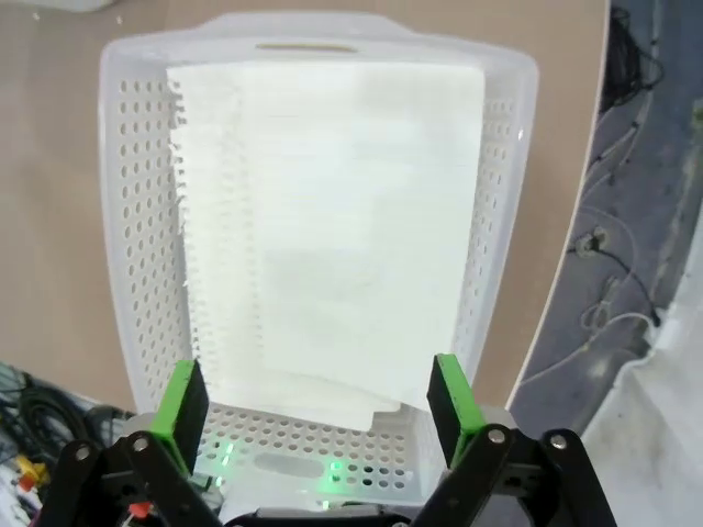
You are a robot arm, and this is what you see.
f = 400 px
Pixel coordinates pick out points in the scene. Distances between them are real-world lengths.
The distance separating the spot at pixel (18,387) and the spot at pixel (327,403) is roughly 28 inches.
The direct distance between the spot at pixel (356,221) and the spot at pixel (637,179) works out to 47 inches.
Between the spot at pixel (18,387) and the spot at pixel (502,458), the more distant from the lens is the spot at pixel (18,387).
The z-distance from the camera to the spot at pixel (327,403) is 12 inches.
The difference in camera distance, the spot at pixel (637,179) minus the spot at pixel (356,221), is 30 inches.
